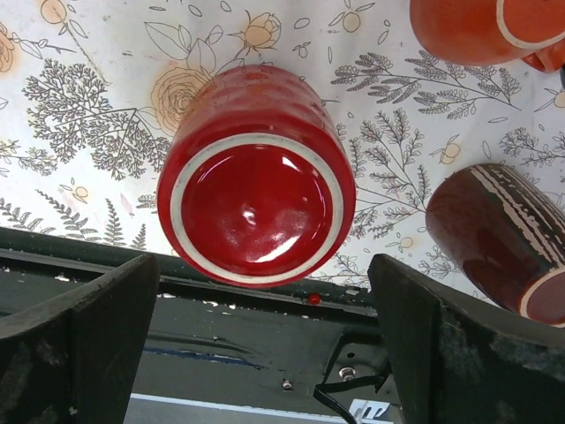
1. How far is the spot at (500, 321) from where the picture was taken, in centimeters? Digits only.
8.3
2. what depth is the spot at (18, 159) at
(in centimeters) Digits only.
22.3
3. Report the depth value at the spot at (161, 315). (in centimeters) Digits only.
29.0
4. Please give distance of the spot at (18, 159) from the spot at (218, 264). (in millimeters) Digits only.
157
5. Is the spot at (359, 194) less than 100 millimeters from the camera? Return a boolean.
false
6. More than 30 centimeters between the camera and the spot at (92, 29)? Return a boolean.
false
